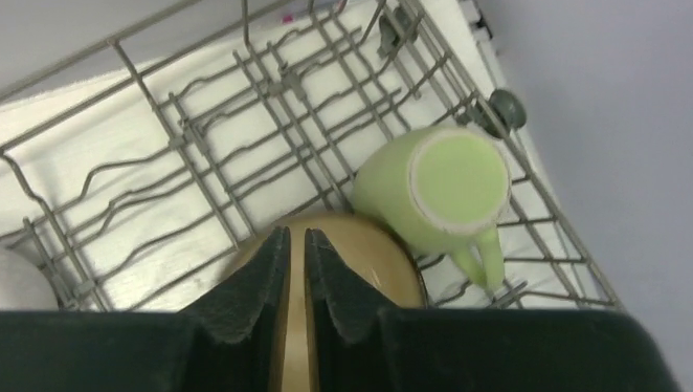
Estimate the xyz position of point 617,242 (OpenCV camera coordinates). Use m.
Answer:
(0.215, 0.037, 0.382)

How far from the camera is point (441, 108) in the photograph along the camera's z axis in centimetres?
36.6

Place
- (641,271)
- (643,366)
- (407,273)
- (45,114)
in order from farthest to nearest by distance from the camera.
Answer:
1. (641,271)
2. (45,114)
3. (407,273)
4. (643,366)

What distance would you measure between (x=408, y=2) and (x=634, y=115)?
18.1cm

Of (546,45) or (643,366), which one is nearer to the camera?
(643,366)

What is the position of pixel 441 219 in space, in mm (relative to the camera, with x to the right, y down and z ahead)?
(48, 12, 241)

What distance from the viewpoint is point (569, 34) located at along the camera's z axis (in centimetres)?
35.4

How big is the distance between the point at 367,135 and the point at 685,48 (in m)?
0.203

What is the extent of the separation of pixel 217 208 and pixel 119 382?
306 mm

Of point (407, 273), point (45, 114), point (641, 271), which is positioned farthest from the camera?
point (641, 271)

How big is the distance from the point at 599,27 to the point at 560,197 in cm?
15.1

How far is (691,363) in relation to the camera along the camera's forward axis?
36.1cm

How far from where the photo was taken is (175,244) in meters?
0.318

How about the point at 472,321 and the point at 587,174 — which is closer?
the point at 472,321

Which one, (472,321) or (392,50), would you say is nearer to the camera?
(472,321)

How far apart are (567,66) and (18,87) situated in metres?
0.380

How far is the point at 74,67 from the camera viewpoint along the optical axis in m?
0.297

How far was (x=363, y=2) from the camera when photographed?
361 millimetres

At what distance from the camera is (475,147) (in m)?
0.246

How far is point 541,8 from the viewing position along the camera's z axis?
0.368m

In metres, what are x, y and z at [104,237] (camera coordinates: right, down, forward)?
(-0.172, 0.030, 0.308)

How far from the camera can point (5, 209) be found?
298mm

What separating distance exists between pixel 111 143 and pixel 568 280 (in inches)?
13.90
